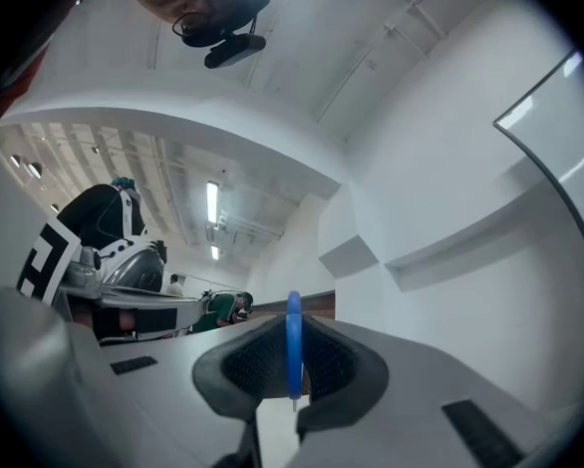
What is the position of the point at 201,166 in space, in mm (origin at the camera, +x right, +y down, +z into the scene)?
(-1754, -1324, 2568)

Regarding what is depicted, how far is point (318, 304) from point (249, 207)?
241.6 cm

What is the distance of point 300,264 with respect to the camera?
6.115ft

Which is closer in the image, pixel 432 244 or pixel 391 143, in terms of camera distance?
pixel 432 244

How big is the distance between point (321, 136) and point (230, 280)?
5726mm

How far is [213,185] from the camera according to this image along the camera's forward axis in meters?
2.25

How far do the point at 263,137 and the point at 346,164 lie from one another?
0.85m

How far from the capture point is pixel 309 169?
1.07 meters

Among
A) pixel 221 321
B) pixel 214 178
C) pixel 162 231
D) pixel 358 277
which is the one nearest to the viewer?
pixel 358 277

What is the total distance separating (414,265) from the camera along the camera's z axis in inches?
28.00

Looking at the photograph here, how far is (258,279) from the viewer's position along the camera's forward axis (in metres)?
3.86

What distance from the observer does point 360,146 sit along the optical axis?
1357mm

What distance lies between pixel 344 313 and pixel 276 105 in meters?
2.11

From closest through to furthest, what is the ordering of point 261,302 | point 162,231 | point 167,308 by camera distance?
point 167,308, point 261,302, point 162,231

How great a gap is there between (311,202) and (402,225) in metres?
1.60

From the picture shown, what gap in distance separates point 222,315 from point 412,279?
1.82 metres

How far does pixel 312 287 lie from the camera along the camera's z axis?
142.8 centimetres

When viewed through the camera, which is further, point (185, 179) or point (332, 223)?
point (185, 179)

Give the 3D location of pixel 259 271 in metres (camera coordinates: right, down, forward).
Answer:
(-0.903, 1.046, 4.044)

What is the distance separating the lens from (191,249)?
214.62 inches

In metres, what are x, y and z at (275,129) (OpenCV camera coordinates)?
(-0.145, -0.885, 1.130)

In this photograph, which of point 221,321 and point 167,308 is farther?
point 221,321

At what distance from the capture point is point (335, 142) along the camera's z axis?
1.56m
